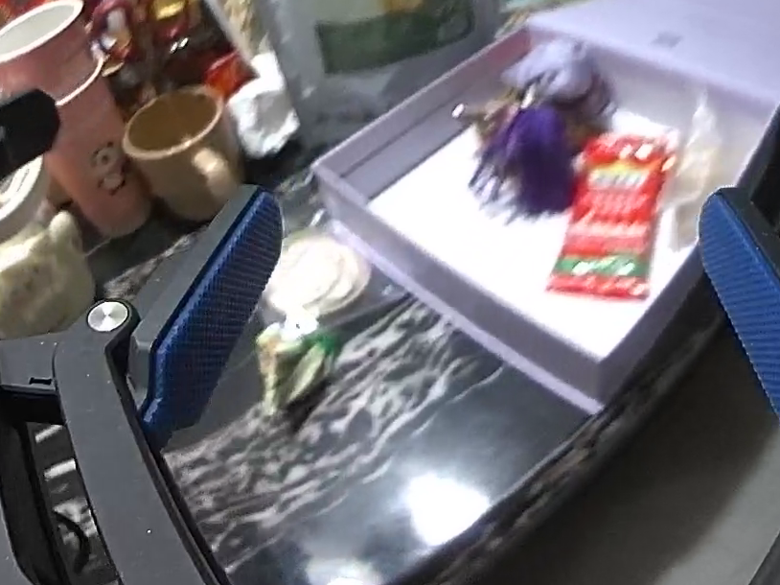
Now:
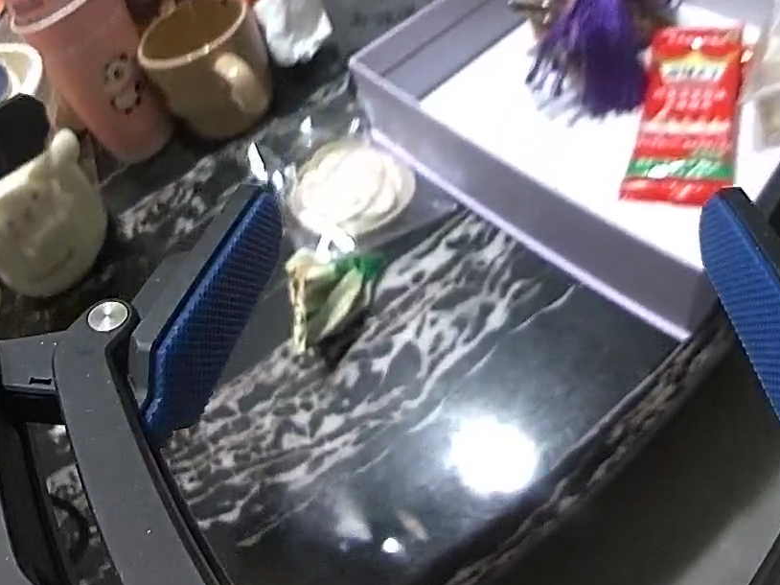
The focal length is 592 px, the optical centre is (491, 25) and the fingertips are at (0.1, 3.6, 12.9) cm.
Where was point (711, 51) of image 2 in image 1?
[636, 160]
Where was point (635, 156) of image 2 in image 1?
[562, 254]
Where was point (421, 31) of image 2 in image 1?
[376, 137]
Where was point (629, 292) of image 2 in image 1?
[551, 370]
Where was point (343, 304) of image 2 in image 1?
[307, 374]
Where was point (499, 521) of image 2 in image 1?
[437, 556]
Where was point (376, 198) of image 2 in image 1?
[335, 285]
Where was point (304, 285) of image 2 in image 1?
[273, 357]
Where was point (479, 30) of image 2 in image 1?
[429, 135]
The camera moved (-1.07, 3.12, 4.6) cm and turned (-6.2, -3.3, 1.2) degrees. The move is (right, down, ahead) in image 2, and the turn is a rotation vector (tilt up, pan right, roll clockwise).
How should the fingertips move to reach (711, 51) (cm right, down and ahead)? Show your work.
Same point in image 1: (636, 160)
Lens distortion: too large to triangulate
Depth: about 34.3 cm
Right of the camera: about 13.4 cm
Down from the camera: about 1.5 cm
From the fingertips = (right, down, depth) - fingertips = (13.4, 1.5, 34.3) - (0.1, 3.6, 12.9) = (13.3, -2.1, 21.4) cm
If I closed now, would that point be between the fingertips? no
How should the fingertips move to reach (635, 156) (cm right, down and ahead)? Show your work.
Same point in image 1: (562, 254)
Lens distortion: small
Without the rotation = (562, 254) rotated by (6.2, 3.3, -1.2) degrees = (598, 183)
Disparity in x = 598 - 635 = -37 px
Pixels from centre = 598 - 491 = 107 px
Depth = (focal length * move right - pixels from centre * move ahead) / disparity = (592 * (-1.07) - 107 * 4.6) / (-37) = (-633.44 - 492.2) / (-37) = -1125.64 / (-37) = 30.4 cm
Right of the camera: about 7.7 cm
Down from the camera: about 7.0 cm
From the fingertips = (right, down, depth) - fingertips = (7.7, 7.0, 30.4) - (0.1, 3.6, 12.9) = (7.6, 3.4, 17.5) cm
If I closed now, would that point be between the fingertips? no
